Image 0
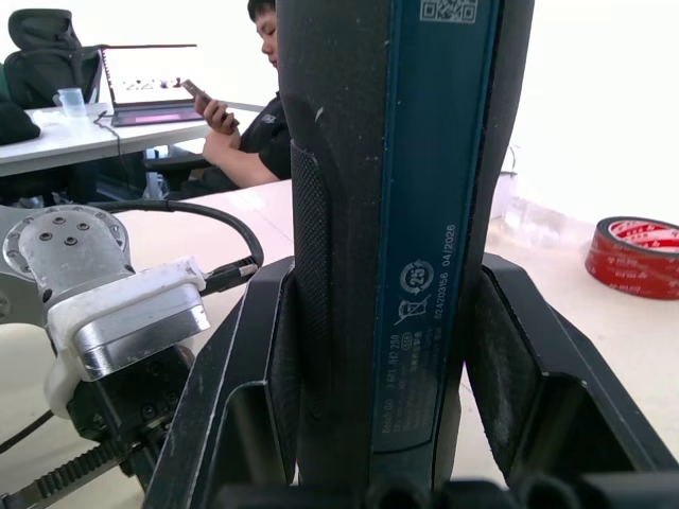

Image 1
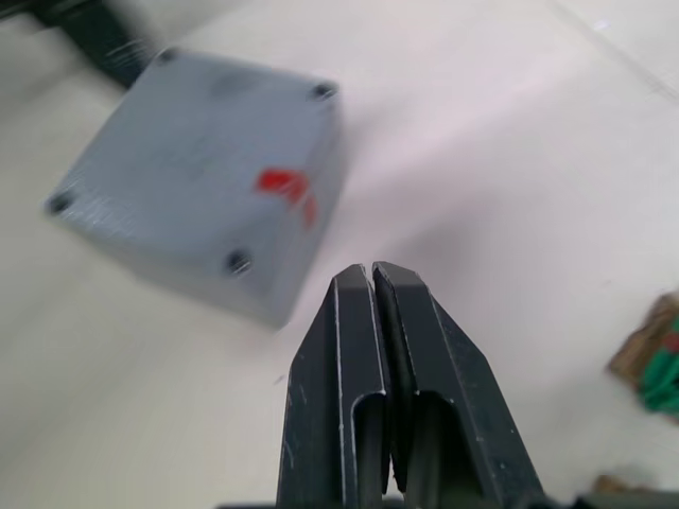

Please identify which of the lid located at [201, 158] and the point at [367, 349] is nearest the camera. The point at [367, 349], it seems.
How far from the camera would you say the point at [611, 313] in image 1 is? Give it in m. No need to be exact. 0.15 metres from the camera.
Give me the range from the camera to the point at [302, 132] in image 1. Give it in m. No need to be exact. 0.13 metres or so.
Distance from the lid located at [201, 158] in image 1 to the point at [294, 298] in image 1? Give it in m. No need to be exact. I get 0.06 metres.
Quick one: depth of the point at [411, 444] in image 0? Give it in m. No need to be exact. 0.08 metres or so.
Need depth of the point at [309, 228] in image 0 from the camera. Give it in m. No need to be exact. 0.07 metres, roughly.
